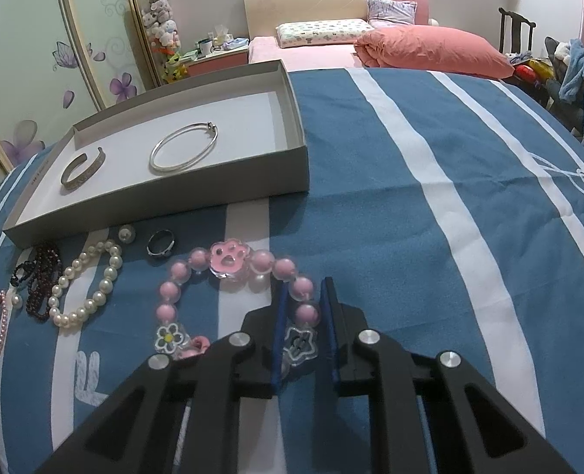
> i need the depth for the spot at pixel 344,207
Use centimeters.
15.1 centimeters
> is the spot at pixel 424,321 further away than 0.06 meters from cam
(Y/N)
Y
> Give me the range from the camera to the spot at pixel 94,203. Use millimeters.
141 millimeters
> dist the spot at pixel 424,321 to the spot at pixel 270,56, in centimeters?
151.3 centimeters
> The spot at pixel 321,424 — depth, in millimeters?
87 millimeters
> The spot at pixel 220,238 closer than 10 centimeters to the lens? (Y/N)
N
